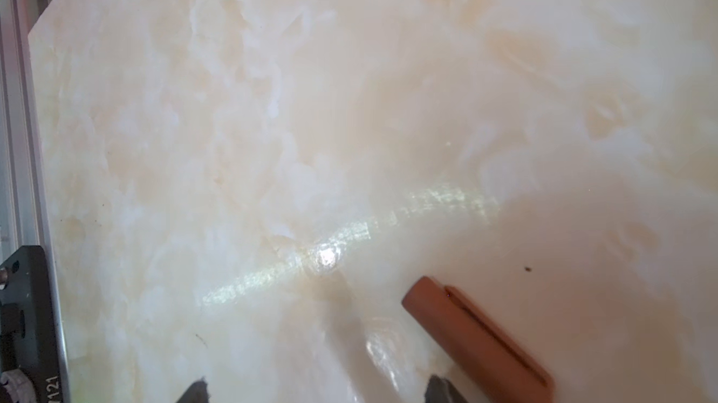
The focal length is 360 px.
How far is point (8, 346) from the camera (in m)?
0.219
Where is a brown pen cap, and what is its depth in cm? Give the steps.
Location: (515, 382)
Opposite edges: (464, 371), (505, 332)
Size in pixels = √((505 - 464)² + (371 - 332)²) = 57 px
Real size ≈ 1.4 cm
Depth = focal length · real size / size in pixels = 360 · 1.4 / 57 = 8.8 cm
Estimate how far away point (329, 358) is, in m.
0.124
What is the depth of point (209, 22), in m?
0.170
